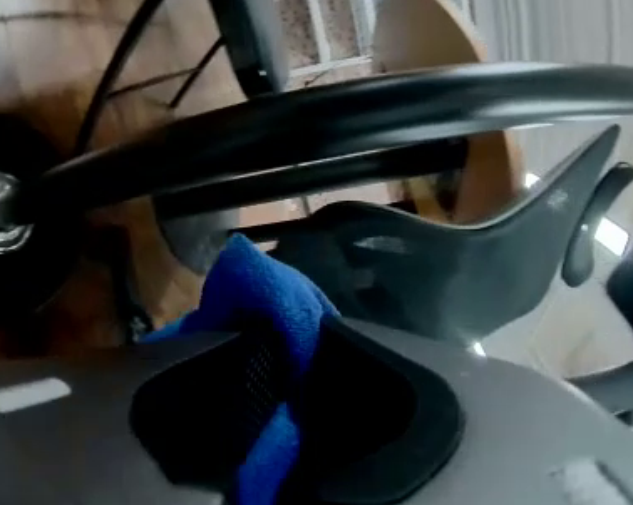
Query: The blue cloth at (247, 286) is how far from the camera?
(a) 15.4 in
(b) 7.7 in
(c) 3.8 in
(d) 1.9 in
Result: (c) 3.8 in
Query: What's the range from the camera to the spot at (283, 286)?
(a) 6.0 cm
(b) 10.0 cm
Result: (b) 10.0 cm
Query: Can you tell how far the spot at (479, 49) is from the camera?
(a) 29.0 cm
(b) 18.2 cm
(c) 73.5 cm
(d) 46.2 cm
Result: (a) 29.0 cm
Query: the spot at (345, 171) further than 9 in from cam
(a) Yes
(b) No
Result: (a) Yes
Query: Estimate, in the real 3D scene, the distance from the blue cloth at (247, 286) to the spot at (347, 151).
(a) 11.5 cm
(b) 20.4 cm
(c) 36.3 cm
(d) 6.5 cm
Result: (a) 11.5 cm
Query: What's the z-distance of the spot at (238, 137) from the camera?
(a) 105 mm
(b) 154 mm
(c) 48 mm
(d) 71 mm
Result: (b) 154 mm
